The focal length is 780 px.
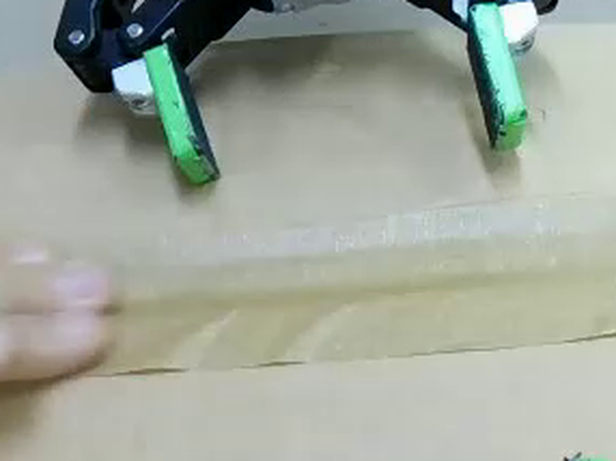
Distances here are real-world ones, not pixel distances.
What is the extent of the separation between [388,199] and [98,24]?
103 mm

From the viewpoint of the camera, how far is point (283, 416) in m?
0.172

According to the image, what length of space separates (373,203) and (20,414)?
110 millimetres

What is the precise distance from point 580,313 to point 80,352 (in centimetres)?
12.3

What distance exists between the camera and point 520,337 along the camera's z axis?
18.3 centimetres

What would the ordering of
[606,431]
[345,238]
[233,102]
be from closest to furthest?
[606,431] → [345,238] → [233,102]

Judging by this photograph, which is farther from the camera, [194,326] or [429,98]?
[429,98]

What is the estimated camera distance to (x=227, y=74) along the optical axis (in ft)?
0.883

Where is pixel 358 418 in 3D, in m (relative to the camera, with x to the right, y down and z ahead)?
(0.011, 0.042, 0.171)

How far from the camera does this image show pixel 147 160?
0.239 meters

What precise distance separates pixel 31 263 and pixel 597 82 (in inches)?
7.40

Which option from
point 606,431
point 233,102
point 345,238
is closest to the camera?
point 606,431

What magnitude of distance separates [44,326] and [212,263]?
4.8 cm

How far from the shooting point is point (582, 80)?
251 millimetres

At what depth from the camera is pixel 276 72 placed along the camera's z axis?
266mm

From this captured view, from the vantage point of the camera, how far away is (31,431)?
0.568 feet

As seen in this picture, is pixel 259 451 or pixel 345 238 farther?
pixel 345 238

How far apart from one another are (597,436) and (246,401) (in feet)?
0.263

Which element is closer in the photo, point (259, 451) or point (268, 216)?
point (259, 451)

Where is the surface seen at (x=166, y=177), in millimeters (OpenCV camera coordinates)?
(-42, -16, 233)

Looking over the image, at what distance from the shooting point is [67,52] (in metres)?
0.225

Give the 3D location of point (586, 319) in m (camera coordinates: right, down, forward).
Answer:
(0.069, 0.022, 0.184)

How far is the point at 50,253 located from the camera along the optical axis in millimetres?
212
